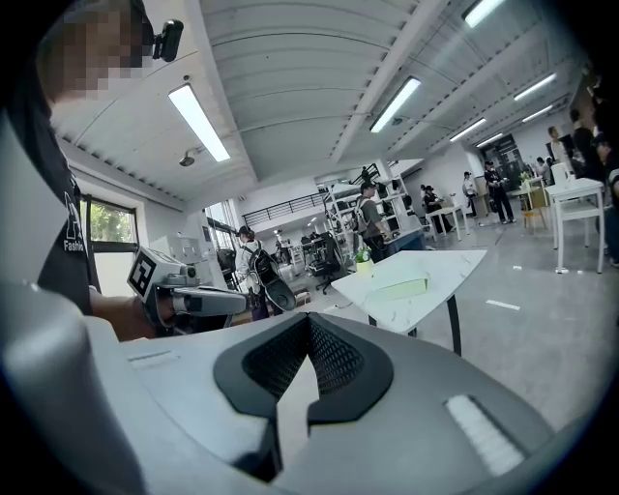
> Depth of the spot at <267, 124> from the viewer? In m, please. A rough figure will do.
1.7 metres.
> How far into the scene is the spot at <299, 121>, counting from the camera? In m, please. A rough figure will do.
1.9 metres.
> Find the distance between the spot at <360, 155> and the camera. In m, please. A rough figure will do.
3.5 metres.
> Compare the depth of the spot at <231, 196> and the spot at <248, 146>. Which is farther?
The spot at <231, 196>.
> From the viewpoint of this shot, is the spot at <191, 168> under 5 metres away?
Yes.
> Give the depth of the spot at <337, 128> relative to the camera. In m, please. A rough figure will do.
2.3 metres.
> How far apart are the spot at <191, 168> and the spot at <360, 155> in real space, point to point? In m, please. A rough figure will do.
3.8 metres.
